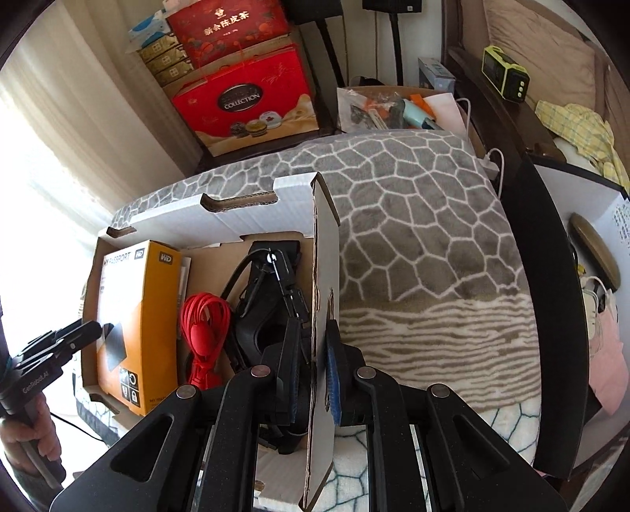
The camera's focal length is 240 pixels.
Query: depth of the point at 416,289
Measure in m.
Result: It's 0.176 m away.
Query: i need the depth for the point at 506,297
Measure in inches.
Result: Around 5.9 in.
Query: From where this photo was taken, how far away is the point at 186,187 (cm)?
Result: It's about 30.6 cm away.
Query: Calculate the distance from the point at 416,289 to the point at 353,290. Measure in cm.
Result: 5.0 cm or so.
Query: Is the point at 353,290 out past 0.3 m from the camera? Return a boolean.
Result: False
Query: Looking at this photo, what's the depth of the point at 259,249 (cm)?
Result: I'd estimate 17.2 cm.
